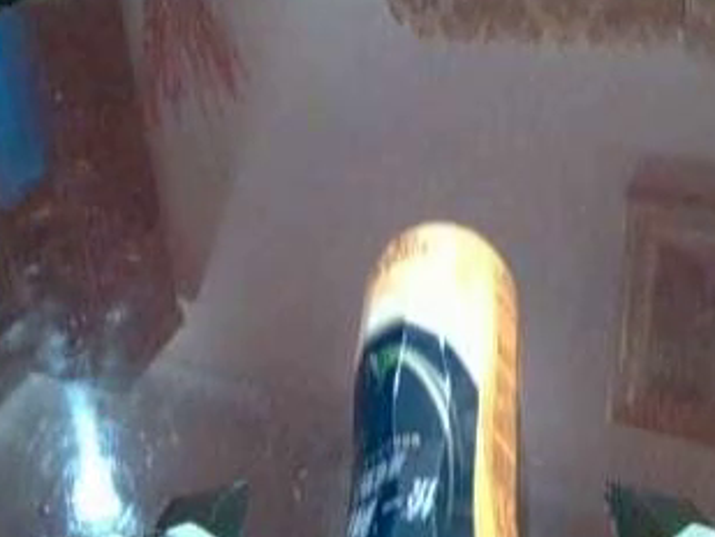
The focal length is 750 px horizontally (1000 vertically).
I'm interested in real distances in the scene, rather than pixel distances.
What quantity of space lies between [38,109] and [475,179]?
15.02 inches

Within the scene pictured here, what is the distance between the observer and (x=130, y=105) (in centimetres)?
63.1

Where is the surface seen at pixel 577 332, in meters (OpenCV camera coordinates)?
(0.113, 0.024, 0.380)

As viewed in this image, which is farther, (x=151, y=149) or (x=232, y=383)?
(x=151, y=149)

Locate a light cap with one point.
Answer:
[440,271]

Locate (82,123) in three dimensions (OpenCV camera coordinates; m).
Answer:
(-0.223, -0.089, 0.618)

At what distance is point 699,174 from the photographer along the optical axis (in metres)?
0.473

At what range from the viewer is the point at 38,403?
387 millimetres

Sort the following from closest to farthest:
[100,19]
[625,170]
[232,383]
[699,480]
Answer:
[699,480] → [232,383] → [625,170] → [100,19]

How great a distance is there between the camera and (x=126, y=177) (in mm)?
547

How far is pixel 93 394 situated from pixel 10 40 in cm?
48.4

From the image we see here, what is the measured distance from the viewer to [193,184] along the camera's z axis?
0.531 meters

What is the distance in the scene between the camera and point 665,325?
375 millimetres

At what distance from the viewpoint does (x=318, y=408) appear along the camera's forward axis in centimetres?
36.0

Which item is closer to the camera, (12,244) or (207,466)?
(207,466)

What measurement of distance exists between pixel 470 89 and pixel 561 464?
1.067 ft

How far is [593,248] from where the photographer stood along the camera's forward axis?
0.430 m

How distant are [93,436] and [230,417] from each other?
66mm
